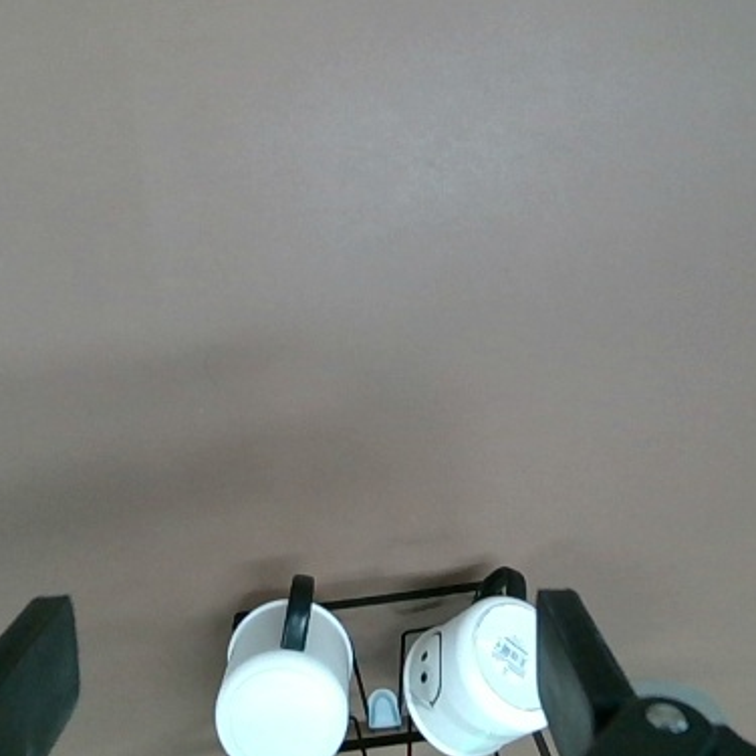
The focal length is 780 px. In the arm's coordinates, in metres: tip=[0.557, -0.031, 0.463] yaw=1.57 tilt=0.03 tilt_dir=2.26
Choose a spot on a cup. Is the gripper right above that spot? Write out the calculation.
Cup: at (285, 686)
Going straight down, the gripper lands at: (328, 340)
Offset right in the image ≈ -0.030 m
Offset up in the image ≈ -0.213 m
Image right, in the arm's axes = (cos(yaw), sin(yaw)) = (cos(1.57), sin(1.57)) = (0.001, 1.000)
Image up, in the arm's axes = (-sin(yaw), cos(yaw)) = (-1.000, 0.001)
Move = offset right * image right + offset up * image up = -0.030 * (0.001, 1.000) + (-0.213) * (-1.000, 0.001) = (0.213, -0.030) m
New position = tip + move = (0.557, -0.031) + (0.213, -0.030) = (0.770, -0.061) m
Distance to move = sqrt(0.213^2 + (-0.030)^2) = 0.215 m
Lined up (within 0.02 m)? 0.215 >= 0.02, so no
